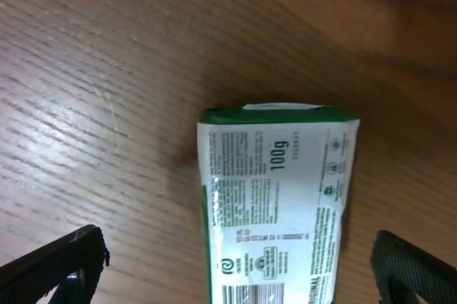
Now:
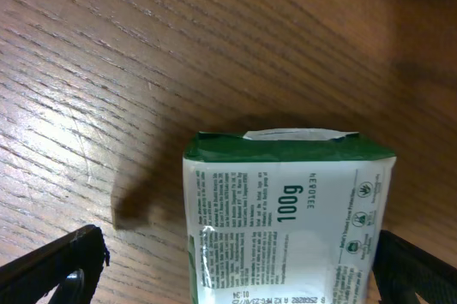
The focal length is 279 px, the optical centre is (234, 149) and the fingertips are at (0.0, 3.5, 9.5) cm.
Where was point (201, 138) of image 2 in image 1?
[211, 109]
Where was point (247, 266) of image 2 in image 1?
[248, 208]
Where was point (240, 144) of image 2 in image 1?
[242, 111]
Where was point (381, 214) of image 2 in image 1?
[349, 165]
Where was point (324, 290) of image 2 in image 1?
[308, 228]
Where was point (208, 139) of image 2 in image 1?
[217, 110]
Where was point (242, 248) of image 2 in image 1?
[244, 193]
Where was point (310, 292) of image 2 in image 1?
[297, 229]
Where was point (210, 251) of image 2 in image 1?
[219, 196]
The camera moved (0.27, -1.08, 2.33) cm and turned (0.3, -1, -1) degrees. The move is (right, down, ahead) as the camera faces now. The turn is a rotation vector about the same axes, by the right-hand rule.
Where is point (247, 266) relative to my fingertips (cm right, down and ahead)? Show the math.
Same point in image 1: (248, 208)
Lens distortion: small
Corrected for the turn = (248, 208) rotated by (-0.3, 1, 1) degrees = (252, 210)
Shift in y = 210 - 266 = -56 px
Pixels from centre = 210 - 149 = 61 px
Depth = (focal length * move down - pixels from centre * move ahead) / shift = (279 * (-1.08) - 61 * 2.33) / (-56) = (-301.32 - 142.13) / (-56) = -443.45 / (-56) = 7.9 cm
Right of the camera = (x - centre x) * depth / focal length = (247 - 234) * 7.9 / 279 = 0.4 cm
Down from the camera = (y - centre y) * depth / focal length = (266 - 149) * 7.9 / 279 = 3.3 cm
Offset = (right, down, depth) - fingertips = (0.4, 3.3, 7.9) - (0.0, 3.5, 9.5) = (0.4, -0.2, -1.6) cm
Would closing now pinch that exact spot? yes
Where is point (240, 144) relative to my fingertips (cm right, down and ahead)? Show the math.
Same point in image 1: (242, 111)
Lens distortion: small
Corrected for the turn = (242, 111) rotated by (-0.3, 1, 1) degrees = (248, 113)
Shift in y = 113 - 144 = -31 px
Pixels from centre = 113 - 149 = -36 px
Depth = (focal length * move down - pixels from centre * move ahead) / shift = (279 * (-1.08) - (-36) * 2.33) / (-31) = (-301.32 - (-83.88)) / (-31) = -217.44 / (-31) = 7.0 cm
Right of the camera = (x - centre x) * depth / focal length = (240 - 234) * 7.0 / 279 = 0.2 cm
Down from the camera = (y - centre y) * depth / focal length = (144 - 149) * 7.0 / 279 = -0.1 cm
Offset = (right, down, depth) - fingertips = (0.2, -0.1, 7.0) - (0.0, 3.5, 9.5) = (0.2, -3.6, -2.5) cm
Would closing now pinch that exact spot? no
